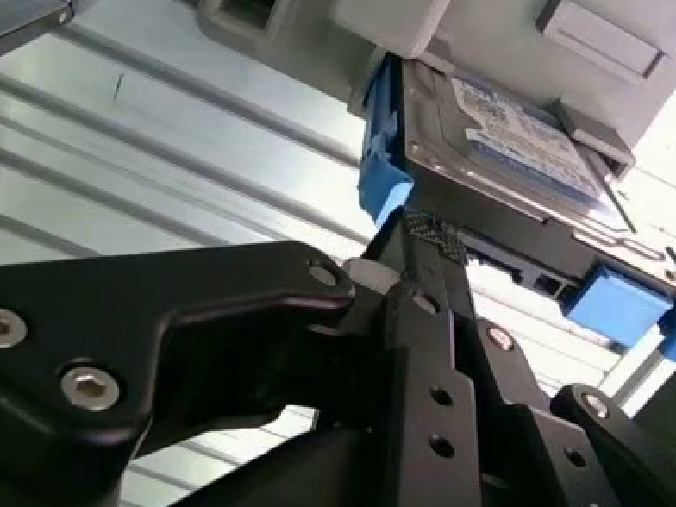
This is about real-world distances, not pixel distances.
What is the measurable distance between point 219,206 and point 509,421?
0.298 metres

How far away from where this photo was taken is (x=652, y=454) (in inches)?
4.11

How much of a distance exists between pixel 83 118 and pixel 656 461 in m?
0.329

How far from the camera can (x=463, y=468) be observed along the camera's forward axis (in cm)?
7.9

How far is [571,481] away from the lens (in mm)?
85

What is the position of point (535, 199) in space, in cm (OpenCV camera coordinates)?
(6.0, -1.6, 20.7)

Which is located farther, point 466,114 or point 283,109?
point 283,109

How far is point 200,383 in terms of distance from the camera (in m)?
0.099

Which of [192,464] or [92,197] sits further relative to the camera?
[192,464]

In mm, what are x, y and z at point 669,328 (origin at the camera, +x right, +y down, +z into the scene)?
(104, 23, 207)

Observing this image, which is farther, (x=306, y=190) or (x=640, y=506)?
(x=306, y=190)

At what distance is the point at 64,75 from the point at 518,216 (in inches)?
9.97

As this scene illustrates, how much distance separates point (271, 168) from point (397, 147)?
0.173 metres

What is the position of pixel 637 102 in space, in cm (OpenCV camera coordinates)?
(14.3, -7.2, 32.4)

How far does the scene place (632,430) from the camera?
0.108 meters

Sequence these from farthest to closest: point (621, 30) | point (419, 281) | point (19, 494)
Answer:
point (621, 30)
point (419, 281)
point (19, 494)

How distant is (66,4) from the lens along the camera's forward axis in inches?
12.53

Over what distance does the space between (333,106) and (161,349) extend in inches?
10.91

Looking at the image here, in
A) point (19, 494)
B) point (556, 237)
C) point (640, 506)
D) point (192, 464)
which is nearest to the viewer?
point (19, 494)

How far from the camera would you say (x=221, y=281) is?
97 millimetres

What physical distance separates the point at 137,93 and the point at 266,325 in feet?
0.917

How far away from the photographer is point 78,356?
7.4 cm

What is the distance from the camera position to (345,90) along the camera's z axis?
335 mm
